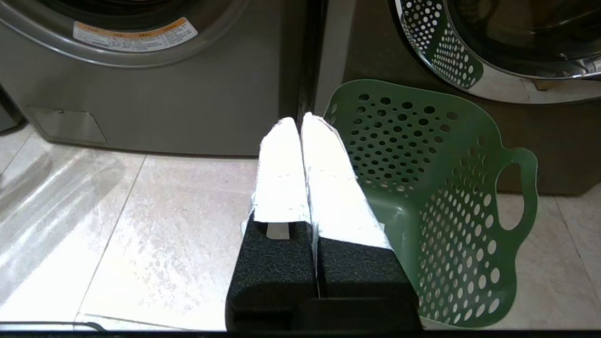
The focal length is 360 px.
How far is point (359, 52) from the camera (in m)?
0.593
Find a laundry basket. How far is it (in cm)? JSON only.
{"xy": [430, 158], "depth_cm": 69.6}
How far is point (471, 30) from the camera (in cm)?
52.5
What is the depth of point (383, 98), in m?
0.640
